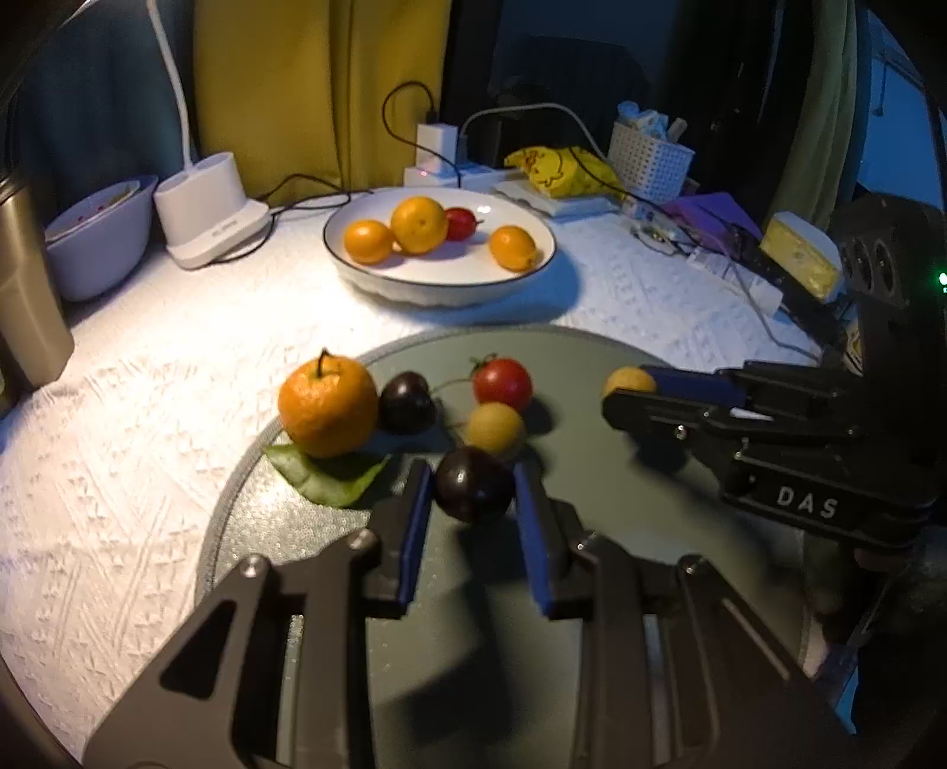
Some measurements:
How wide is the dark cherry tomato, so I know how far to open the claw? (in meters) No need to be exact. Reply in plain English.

Somewhere near 0.03 metres.

